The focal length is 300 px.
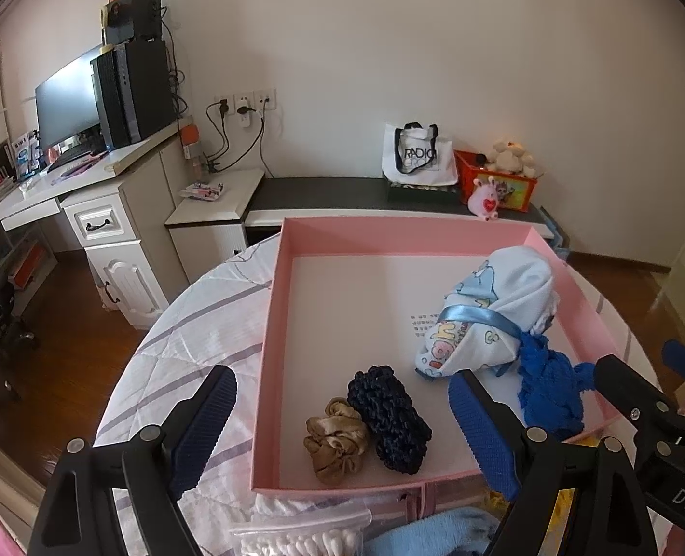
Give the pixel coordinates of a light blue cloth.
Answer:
(432, 546)

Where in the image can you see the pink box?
(272, 319)

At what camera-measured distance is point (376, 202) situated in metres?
1.103

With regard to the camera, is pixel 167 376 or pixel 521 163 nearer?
pixel 167 376

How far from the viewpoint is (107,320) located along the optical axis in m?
1.151

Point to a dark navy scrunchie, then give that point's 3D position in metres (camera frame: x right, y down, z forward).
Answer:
(389, 418), at (0.029, 0.086, 0.169)

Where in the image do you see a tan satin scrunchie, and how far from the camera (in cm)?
(335, 440), 16.0 cm

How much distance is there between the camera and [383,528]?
124 millimetres

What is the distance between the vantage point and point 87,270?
1416 mm

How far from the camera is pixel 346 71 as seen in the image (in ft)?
3.170

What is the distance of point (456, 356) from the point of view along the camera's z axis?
7.88 inches

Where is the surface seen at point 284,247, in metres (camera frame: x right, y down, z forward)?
(-0.056, -0.029, 0.285)

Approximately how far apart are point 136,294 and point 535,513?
1.266 metres

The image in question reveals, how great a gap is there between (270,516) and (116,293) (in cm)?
120.1

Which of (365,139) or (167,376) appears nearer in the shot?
(167,376)

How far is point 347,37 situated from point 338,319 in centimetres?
112.3

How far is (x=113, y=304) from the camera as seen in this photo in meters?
1.130

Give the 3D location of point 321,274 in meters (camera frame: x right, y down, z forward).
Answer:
(-0.021, -0.003, 0.309)

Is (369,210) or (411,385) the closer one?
(411,385)

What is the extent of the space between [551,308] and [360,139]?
1154 mm

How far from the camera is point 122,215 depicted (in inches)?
28.99
